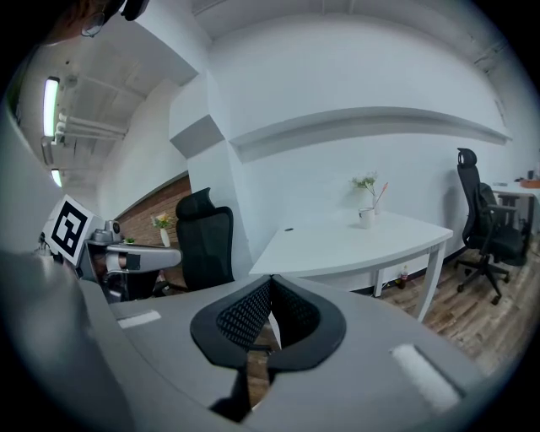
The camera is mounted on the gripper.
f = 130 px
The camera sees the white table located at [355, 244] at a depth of 434 mm.
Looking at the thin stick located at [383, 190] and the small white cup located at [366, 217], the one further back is the thin stick.
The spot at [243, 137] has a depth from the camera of 819 mm.
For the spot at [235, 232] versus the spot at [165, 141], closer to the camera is the spot at [235, 232].
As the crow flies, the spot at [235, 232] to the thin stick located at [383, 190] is 1087 mm.
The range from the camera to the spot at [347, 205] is 831 mm.
